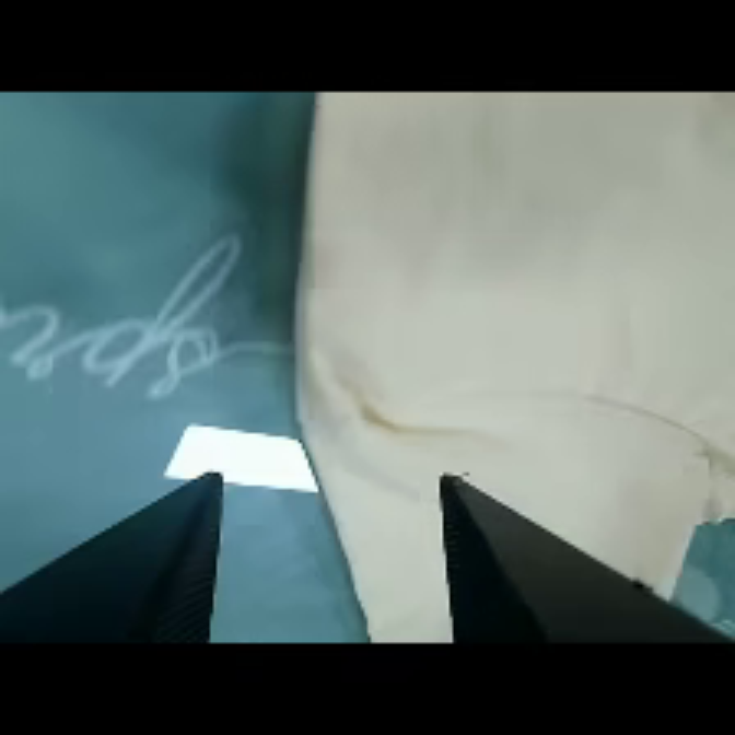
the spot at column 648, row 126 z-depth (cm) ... 22.8
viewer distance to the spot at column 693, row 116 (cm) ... 23.3
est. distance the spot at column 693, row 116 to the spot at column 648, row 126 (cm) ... 1.7
